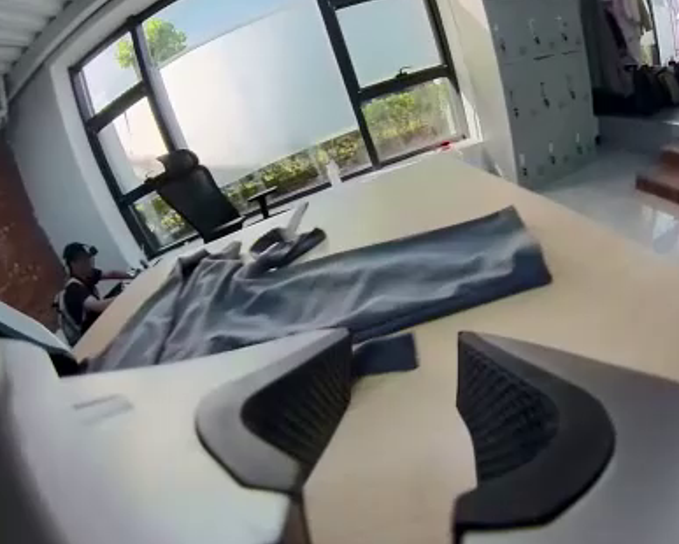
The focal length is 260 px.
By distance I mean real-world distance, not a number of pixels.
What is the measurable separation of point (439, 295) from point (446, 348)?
51 mm

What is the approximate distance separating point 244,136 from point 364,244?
7.394ft

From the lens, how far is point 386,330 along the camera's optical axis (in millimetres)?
237

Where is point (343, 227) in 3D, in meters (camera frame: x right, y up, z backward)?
(0.005, 0.078, -0.467)

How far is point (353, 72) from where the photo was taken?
5.757 feet

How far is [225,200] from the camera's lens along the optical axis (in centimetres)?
182.9

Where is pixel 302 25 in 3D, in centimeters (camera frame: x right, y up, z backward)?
(-42.4, 192.0, -159.1)

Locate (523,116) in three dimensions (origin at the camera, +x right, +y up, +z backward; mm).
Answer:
(1179, 984, -1238)

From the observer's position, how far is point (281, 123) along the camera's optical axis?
2.062m

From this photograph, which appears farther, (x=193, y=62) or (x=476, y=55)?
(x=193, y=62)

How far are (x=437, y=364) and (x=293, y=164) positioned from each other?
2.358m

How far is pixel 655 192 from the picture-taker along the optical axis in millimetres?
844

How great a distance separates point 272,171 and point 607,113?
3.163m

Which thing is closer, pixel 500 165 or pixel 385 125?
pixel 500 165

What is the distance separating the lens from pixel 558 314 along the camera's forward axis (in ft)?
0.531

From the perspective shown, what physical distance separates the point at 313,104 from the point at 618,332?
2.373 m

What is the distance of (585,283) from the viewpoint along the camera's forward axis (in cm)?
16.4

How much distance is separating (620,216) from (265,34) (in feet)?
9.545

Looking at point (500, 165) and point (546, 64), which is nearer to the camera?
point (546, 64)

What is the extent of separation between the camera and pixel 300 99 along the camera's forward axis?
1.939m

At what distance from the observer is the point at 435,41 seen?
60.90 inches
